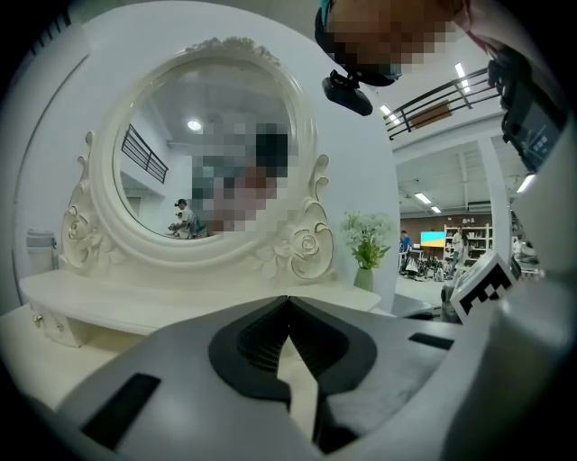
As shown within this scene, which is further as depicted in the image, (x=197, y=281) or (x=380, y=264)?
(x=380, y=264)

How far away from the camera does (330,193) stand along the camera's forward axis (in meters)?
0.37

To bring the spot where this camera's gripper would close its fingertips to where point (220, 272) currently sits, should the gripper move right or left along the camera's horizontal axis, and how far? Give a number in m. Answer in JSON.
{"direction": "left", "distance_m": 0.133}

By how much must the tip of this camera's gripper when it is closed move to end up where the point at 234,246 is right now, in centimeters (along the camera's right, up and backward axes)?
(-10.1, 2.4, -12.3)

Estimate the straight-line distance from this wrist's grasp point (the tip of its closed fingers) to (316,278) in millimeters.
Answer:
216

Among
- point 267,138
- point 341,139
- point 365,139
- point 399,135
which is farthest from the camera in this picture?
point 399,135

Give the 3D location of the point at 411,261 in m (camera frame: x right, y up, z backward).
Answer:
(4.565, -1.162, -3.903)

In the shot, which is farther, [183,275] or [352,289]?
[352,289]

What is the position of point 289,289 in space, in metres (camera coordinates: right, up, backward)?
(0.006, -0.131, -0.283)

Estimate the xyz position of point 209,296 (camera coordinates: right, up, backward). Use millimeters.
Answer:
(-144, -125, -219)

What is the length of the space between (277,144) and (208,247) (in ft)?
0.91

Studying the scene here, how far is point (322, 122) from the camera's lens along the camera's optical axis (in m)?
0.37

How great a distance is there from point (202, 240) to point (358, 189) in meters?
0.48

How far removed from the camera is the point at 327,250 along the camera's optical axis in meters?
0.32

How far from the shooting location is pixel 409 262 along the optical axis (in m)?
3.93

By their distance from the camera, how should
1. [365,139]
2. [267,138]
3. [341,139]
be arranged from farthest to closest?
[365,139] → [341,139] → [267,138]

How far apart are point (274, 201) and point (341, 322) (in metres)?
0.23

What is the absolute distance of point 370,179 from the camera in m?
0.48

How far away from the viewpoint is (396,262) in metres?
0.60

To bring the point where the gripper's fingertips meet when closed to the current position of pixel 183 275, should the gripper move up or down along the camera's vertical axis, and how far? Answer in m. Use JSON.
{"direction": "down", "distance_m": 0.028}

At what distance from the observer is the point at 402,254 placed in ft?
14.72

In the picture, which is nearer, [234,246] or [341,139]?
[234,246]

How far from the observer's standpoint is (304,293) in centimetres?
26.4

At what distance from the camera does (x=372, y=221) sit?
0.27 meters

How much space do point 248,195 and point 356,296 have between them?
0.970 ft

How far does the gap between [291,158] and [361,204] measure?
299mm

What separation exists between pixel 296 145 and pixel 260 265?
29.3cm
